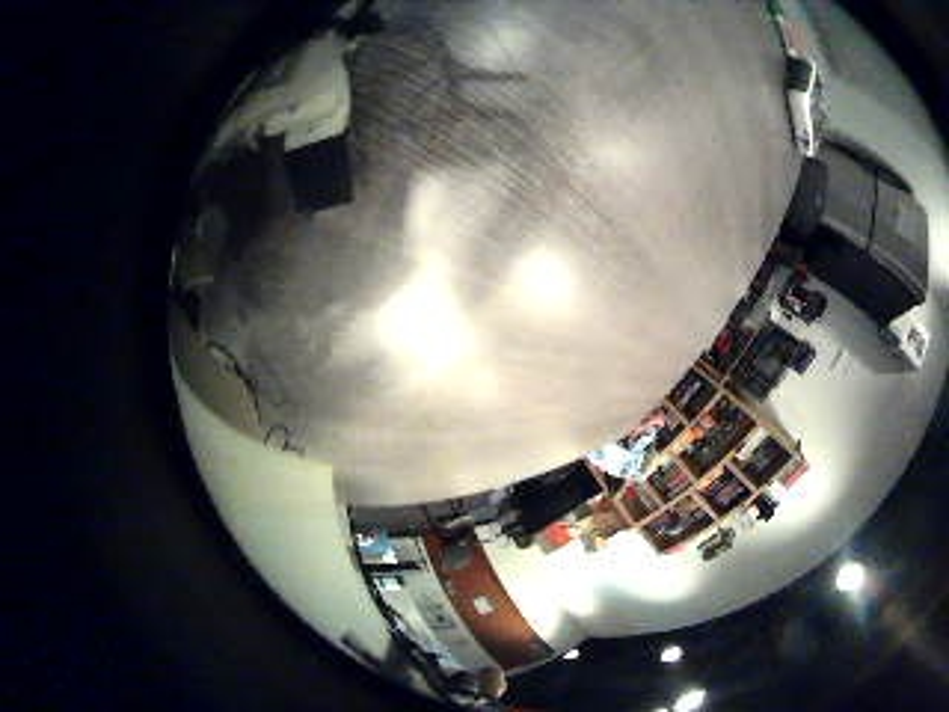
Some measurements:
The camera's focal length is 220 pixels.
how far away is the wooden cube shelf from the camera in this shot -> 1.448m, roughly.
